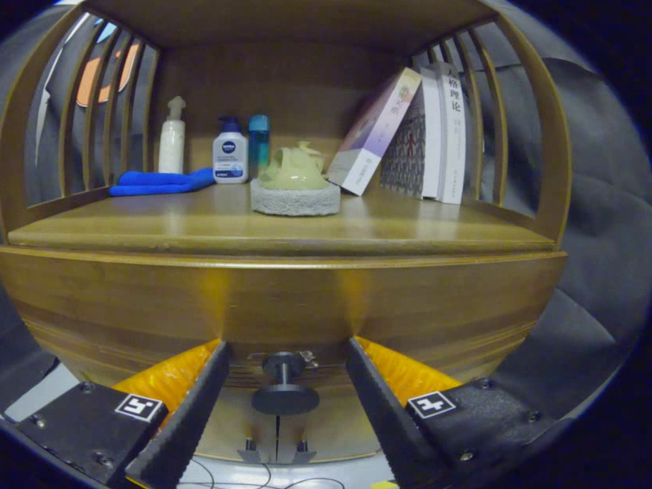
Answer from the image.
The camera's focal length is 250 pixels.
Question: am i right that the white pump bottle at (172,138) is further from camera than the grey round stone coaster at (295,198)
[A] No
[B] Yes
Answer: [B]

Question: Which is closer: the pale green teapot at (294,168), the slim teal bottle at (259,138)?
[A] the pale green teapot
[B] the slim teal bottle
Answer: [A]

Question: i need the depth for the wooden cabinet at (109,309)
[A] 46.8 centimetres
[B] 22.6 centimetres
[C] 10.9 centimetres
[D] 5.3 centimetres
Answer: [C]

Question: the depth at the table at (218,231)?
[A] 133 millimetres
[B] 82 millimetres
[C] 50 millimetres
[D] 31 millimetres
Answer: [A]

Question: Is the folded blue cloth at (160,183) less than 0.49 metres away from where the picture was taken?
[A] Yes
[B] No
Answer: [A]

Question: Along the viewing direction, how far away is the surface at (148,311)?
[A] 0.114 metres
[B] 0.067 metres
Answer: [A]

